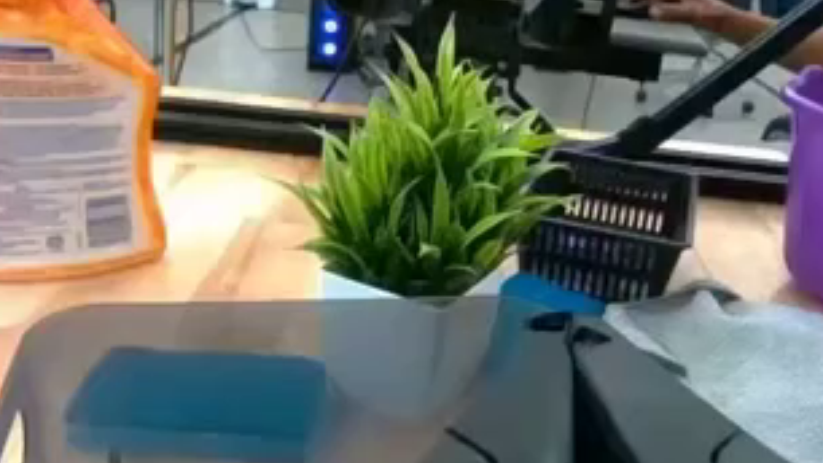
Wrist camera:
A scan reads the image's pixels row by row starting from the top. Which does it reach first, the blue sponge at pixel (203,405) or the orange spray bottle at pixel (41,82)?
the orange spray bottle
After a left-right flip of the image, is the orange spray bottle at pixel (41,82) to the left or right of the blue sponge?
right
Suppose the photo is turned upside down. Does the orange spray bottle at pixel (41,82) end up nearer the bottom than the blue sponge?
yes
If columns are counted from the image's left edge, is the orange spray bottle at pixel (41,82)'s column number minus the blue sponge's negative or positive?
negative
